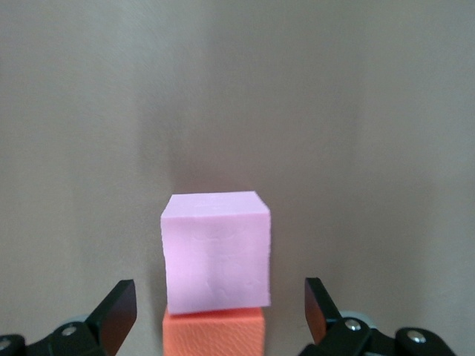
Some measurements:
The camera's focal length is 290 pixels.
### If I want the jaws centered on the pink block vertically in the wrist view, how far up or down do I go?
Approximately 30 millimetres up.

### In the left-right direction, how far is the pink block from the fingers?
2 millimetres to the left, more or less.

